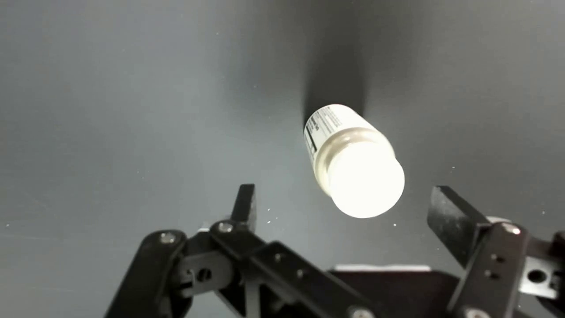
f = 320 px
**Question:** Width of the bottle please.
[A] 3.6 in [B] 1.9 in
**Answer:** B

